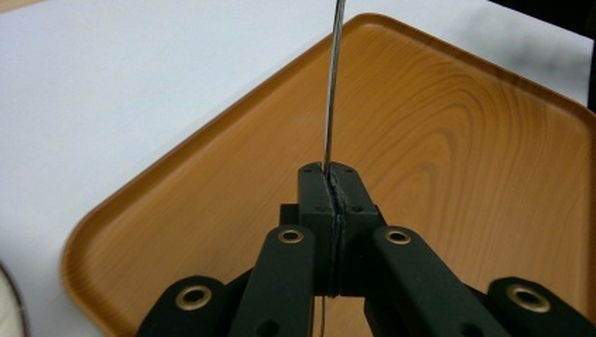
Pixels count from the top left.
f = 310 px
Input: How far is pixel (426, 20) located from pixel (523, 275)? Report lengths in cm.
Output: 32.8 cm
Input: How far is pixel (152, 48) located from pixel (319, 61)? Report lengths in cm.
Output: 15.6 cm
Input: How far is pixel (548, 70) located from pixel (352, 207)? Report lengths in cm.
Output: 40.9 cm
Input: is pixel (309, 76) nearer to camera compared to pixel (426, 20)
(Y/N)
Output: Y
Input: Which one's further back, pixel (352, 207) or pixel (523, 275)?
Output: pixel (523, 275)
